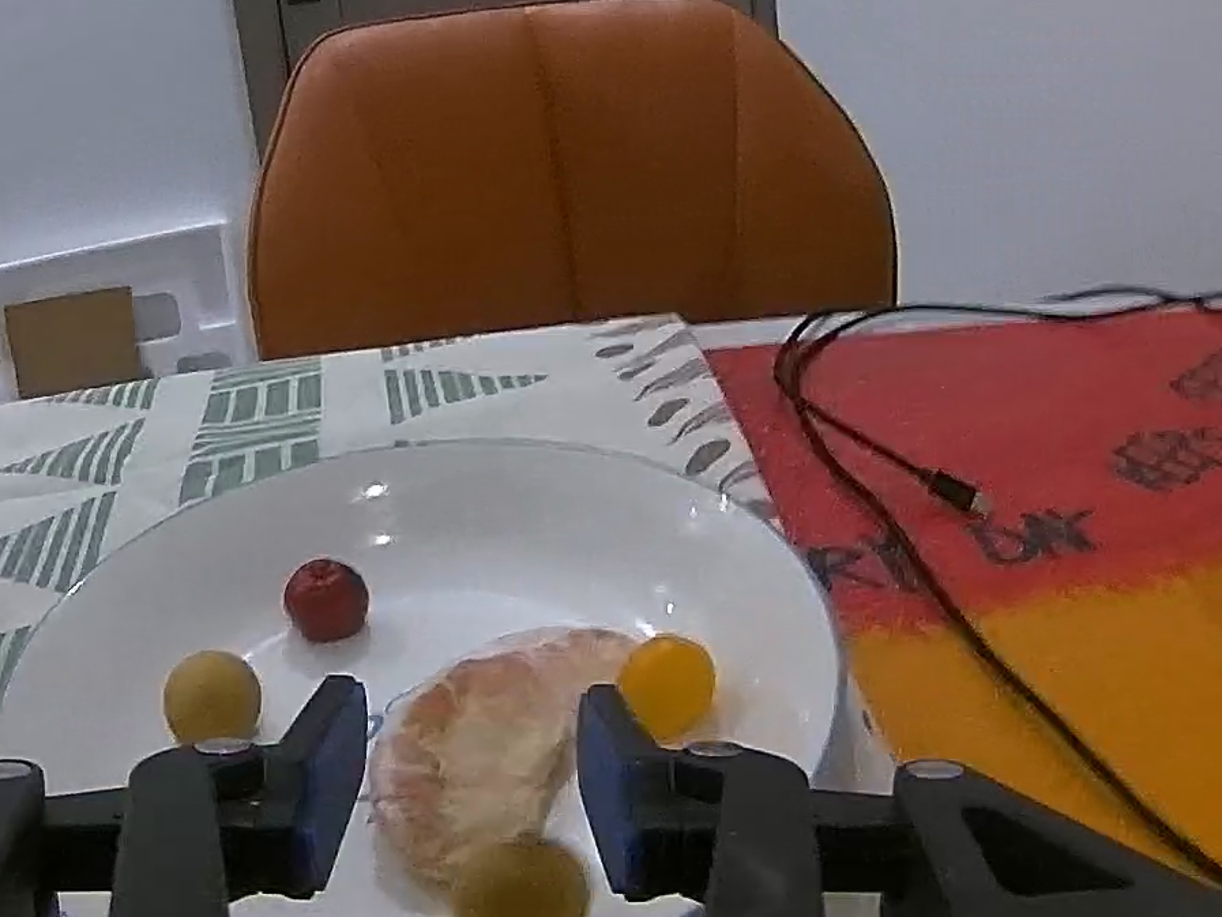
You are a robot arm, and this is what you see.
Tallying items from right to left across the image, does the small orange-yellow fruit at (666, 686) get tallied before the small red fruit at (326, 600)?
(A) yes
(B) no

(A) yes

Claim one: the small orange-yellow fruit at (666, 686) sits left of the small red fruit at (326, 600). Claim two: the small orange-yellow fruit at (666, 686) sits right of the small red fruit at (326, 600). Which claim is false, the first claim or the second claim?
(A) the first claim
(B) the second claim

(A) the first claim

